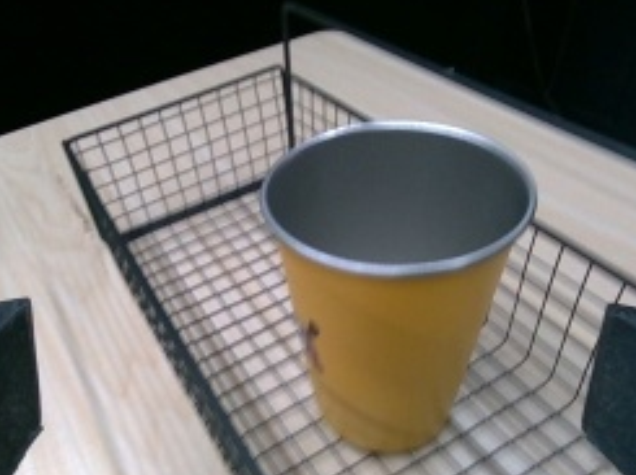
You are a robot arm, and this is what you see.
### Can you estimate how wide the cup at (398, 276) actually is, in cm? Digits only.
7.4

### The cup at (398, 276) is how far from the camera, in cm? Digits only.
15.1

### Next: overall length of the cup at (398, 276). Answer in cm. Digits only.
11.2

